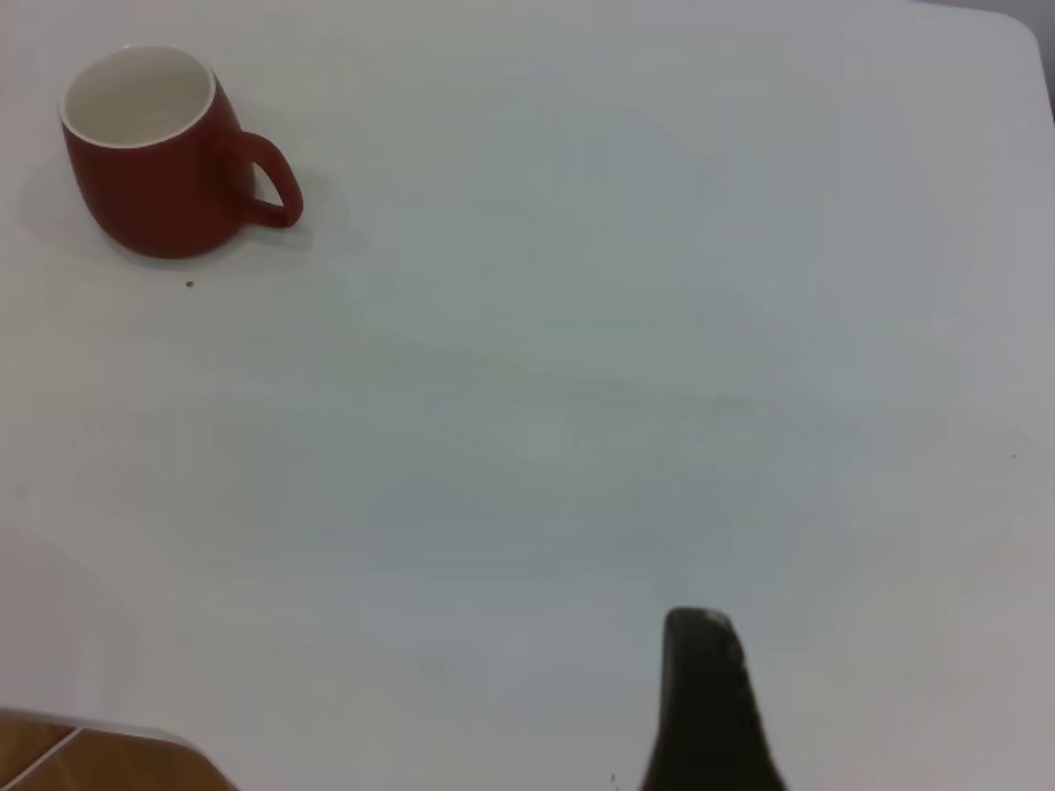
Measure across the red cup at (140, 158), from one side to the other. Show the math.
True span ≈ 9.0 cm
Edge pixels: (75, 180), (239, 127)
Span in the image = √((239 - 75)² + (180 - 127)²) = 172 px
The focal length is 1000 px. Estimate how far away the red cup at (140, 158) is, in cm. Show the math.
Depth = focal length · true span / span in the image = 1000 · 9.0 / 172 = 52.3 cm
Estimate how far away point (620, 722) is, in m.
0.455
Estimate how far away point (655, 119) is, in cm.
65.1
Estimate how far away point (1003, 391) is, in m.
0.550
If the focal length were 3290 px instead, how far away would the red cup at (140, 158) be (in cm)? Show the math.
Depth = focal length · true span / span in the image = 3290 · 9.0 / 172 = 172.2 cm
